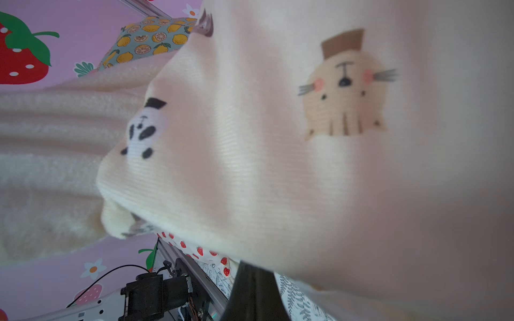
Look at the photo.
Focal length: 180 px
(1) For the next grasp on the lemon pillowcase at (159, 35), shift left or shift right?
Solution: Left
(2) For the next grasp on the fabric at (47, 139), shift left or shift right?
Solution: Left
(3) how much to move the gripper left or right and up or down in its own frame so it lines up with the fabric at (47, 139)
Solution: Left 0.100 meters, then up 0.057 meters
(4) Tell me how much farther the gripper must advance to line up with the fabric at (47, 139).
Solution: 0.018 meters
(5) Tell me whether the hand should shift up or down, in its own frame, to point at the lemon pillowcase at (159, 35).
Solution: Up
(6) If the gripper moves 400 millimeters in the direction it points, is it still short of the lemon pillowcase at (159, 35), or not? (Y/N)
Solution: N
